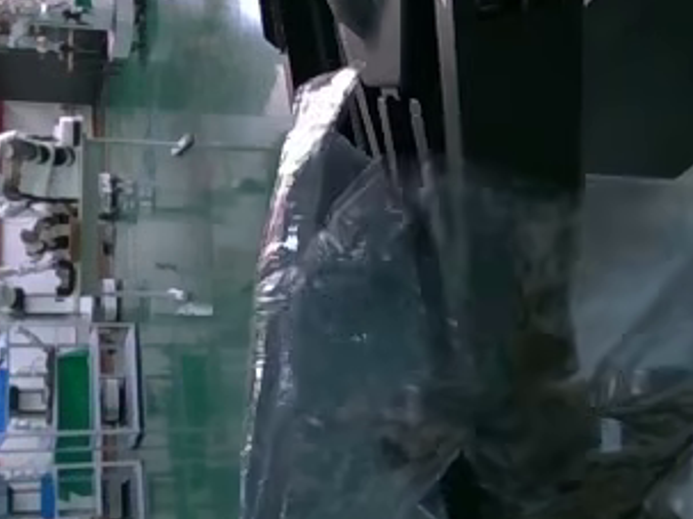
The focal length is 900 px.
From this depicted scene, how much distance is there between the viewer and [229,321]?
457.2cm

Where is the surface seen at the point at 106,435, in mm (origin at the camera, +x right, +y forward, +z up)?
(-1820, 6615, -1339)

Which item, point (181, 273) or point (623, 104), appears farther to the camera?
point (181, 273)

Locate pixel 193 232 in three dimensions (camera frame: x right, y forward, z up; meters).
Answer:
(-0.922, 5.341, 0.165)

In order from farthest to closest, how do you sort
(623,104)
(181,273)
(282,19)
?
1. (181,273)
2. (282,19)
3. (623,104)

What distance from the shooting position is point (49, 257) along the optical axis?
517.6cm

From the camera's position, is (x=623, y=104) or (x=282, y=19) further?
(x=282, y=19)

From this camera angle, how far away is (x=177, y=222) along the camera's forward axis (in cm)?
573.6

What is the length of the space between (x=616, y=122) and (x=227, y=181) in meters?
4.245

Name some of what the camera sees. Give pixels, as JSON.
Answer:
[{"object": "packaging", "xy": [497, 506]}]

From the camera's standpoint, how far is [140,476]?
646.4cm

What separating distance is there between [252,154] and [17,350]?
11.928 ft

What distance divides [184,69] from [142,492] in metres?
3.058

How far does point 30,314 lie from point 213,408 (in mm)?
2770

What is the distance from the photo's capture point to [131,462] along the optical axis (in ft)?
21.393

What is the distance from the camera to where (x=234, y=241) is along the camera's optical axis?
456.1cm

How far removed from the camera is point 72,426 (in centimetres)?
650.3

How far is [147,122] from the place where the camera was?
672.3cm
